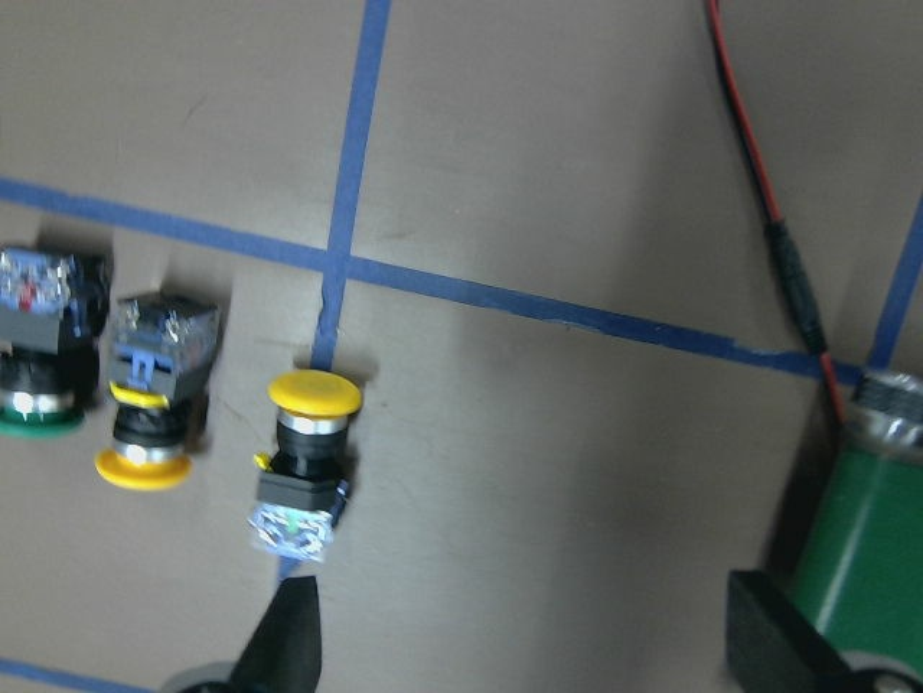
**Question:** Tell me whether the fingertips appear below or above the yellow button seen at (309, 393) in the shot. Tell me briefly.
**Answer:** In the shot, the fingertips are below the yellow button seen at (309, 393).

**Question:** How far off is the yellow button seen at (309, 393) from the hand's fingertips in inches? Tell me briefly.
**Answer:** The yellow button seen at (309, 393) is 5.7 inches away.

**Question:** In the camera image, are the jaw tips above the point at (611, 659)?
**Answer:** Yes.

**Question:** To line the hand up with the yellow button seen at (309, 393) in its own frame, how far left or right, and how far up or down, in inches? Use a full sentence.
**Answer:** The gripper should go 3.1 inches to the left and 1.0 inches up.

